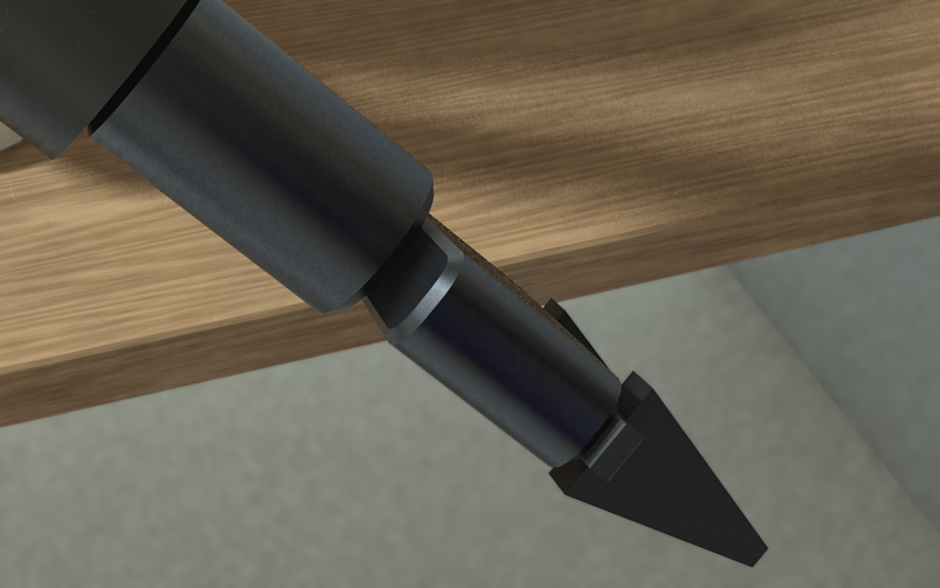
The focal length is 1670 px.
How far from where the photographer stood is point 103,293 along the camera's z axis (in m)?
0.694

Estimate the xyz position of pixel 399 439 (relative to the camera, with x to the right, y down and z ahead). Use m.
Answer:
(-0.077, 0.158, 1.812)

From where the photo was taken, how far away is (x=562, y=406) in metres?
0.350

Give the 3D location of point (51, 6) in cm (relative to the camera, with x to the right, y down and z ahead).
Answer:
(-8.4, -5.8, 33.7)

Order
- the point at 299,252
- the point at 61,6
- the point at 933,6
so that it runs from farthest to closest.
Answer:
the point at 933,6 → the point at 299,252 → the point at 61,6

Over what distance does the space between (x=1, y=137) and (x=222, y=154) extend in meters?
0.450

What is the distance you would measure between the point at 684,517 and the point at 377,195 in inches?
3.96

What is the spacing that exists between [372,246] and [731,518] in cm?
10.3

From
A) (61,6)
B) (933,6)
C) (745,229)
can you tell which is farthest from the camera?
(933,6)

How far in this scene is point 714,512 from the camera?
38.1 centimetres

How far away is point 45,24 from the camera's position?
0.338 m

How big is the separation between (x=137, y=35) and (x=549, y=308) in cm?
14.9

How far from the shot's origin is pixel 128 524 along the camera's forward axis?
5.636ft

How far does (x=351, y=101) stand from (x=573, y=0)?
15.3 centimetres

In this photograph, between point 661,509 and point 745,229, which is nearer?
point 661,509

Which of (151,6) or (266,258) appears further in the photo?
(266,258)

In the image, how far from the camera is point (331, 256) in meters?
0.370

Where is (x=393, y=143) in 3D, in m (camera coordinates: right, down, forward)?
(-0.017, -0.034, 0.383)

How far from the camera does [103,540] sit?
1.700 metres

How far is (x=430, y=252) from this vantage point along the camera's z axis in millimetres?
358

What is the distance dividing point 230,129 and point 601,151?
431 millimetres

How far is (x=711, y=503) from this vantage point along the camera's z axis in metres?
0.380

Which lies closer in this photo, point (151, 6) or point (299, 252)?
point (151, 6)
